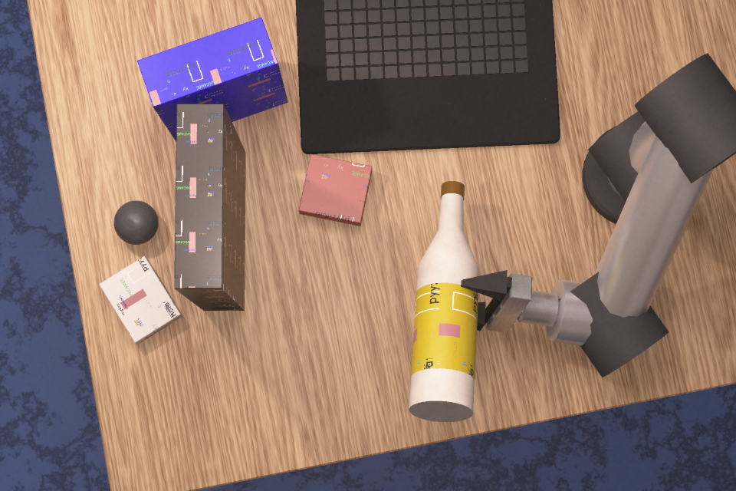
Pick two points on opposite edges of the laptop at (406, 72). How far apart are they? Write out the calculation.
True span ≈ 33.7 cm
Endpoints: (298, 77), (555, 67)
Span in the image = sqrt((555 - 298)^2 + (77 - 67)^2) = 257 px
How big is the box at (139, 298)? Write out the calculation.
True span ≈ 9.1 cm
Endpoints: (122, 270), (159, 330)
Span in the image = sqrt((159 - 122)^2 + (330 - 270)^2) = 70 px
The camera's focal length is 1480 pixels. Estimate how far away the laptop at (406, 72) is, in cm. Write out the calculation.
Depth = focal length * true span / span in the image = 1480 * 33.7 / 257 = 194.1 cm
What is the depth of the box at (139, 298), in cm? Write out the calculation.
Depth = focal length * true span / span in the image = 1480 * 9.1 / 70 = 192.4 cm
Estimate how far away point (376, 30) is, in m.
1.941
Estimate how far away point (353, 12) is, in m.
1.945
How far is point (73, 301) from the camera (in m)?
2.650
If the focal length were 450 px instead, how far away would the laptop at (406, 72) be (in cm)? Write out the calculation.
Depth = focal length * true span / span in the image = 450 * 33.7 / 257 = 59.0 cm
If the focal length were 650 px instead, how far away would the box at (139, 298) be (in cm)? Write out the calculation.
Depth = focal length * true span / span in the image = 650 * 9.1 / 70 = 84.5 cm
